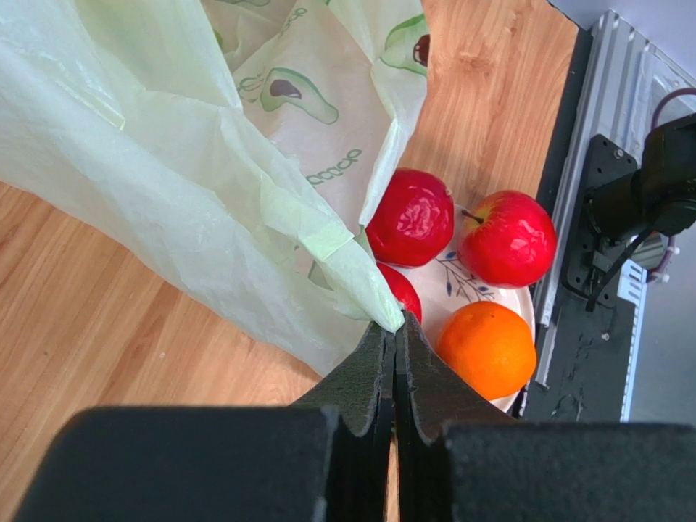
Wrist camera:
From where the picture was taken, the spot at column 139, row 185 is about 14.8 centimetres away.
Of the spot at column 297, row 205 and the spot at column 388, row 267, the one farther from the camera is the spot at column 388, row 267.
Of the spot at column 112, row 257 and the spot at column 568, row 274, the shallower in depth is the spot at column 112, row 257.
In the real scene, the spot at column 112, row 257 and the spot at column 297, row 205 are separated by 23.4 centimetres, point to point.
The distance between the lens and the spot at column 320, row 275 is 15.3 centimetres.
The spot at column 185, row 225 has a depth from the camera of 15.2 centimetres.
